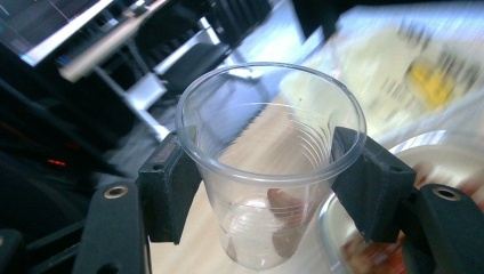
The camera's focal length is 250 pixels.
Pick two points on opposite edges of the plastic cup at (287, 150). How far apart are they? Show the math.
Physical span ≈ 5.7 cm
Opposite edges: (205, 183), (365, 120)
Span in pixels = sqrt((365 - 205)^2 + (183 - 120)^2) = 172 px
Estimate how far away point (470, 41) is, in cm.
21.5
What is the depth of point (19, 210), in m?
1.10
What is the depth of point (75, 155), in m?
1.68
